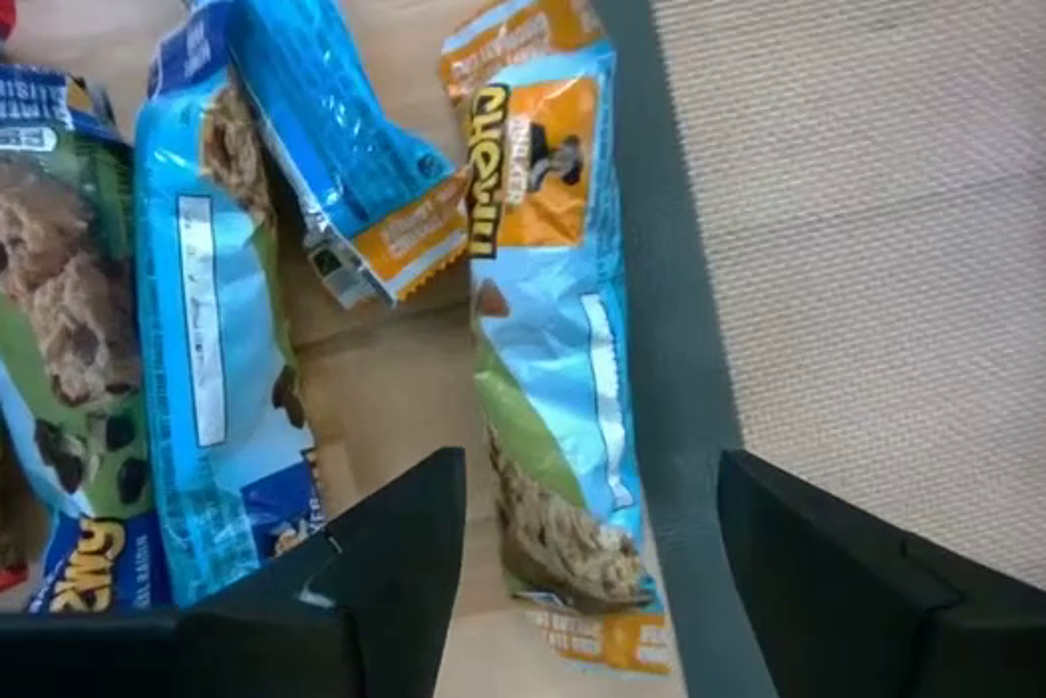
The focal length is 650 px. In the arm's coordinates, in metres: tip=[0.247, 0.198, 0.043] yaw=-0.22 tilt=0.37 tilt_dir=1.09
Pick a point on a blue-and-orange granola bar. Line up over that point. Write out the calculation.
Blue-and-orange granola bar: at (559, 341)
Where the gripper would land: (580, 464)
Error right in the image ≈ -0.004 m
Error up in the image ≈ 0.024 m
Image right, in the arm's axes = (cos(yaw), sin(yaw)) = (cos(-0.22), sin(-0.22)) = (0.976, -0.218)
Image up, in the arm's axes = (-sin(yaw), cos(yaw)) = (0.218, 0.976)
Move = error right * image right + error up * image up = -0.004 * (0.976, -0.218) + 0.024 * (0.218, 0.976) = (0.001, 0.024) m
New position = tip + move = (0.247, 0.198) + (0.001, 0.024) = (0.248, 0.222) m
Distance to move = sqrt(0.001^2 + 0.024^2) = 0.024 m
Lined up already (within 0.02 m)? 0.024 >= 0.02, so no
